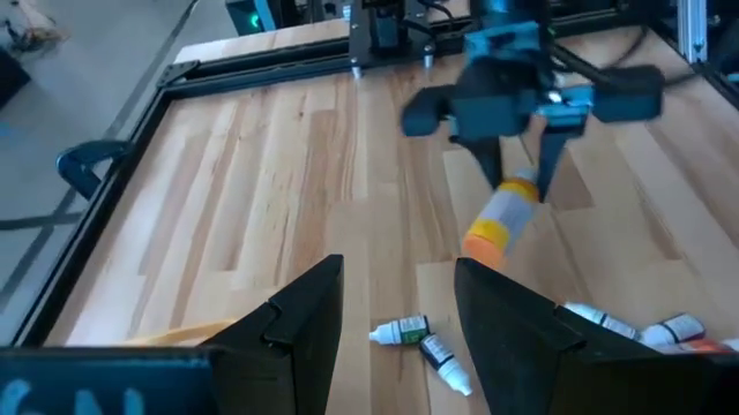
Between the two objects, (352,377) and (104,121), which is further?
(104,121)

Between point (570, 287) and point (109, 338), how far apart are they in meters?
0.421

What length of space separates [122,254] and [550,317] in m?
0.467

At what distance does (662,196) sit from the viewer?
34.8cm

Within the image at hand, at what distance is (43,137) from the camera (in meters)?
2.231

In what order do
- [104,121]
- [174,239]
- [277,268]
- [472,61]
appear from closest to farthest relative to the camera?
[472,61]
[277,268]
[174,239]
[104,121]

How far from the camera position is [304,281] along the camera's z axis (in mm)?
84

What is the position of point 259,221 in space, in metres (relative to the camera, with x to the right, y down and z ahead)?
(-0.124, 0.013, 0.412)

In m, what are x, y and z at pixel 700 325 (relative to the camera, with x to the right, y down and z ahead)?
(0.231, 0.081, 0.260)

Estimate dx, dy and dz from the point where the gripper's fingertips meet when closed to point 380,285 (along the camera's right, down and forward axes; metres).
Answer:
(-0.002, 0.049, 0.231)

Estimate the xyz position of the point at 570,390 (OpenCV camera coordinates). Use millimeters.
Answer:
(31, 28, 57)

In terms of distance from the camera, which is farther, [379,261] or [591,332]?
[379,261]

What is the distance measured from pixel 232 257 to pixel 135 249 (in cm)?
12.4

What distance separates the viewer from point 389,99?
0.512m

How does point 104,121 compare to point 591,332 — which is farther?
point 104,121

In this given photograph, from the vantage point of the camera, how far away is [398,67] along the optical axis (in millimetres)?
557

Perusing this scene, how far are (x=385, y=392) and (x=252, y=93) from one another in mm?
477

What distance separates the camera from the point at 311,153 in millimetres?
470

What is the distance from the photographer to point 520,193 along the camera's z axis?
0.302 m

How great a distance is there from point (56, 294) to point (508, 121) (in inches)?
18.00

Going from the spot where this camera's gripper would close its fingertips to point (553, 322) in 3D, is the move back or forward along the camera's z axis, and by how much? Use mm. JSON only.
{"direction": "back", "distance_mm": 42}

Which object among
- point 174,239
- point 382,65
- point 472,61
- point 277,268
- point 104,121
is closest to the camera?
point 472,61

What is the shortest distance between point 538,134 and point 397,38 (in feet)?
0.809

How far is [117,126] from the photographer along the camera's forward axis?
2177mm

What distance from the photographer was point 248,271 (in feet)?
1.226

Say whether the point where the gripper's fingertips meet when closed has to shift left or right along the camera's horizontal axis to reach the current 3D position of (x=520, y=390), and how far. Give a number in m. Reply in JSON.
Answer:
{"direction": "right", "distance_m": 0.018}

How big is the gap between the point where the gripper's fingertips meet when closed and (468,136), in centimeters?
16.7
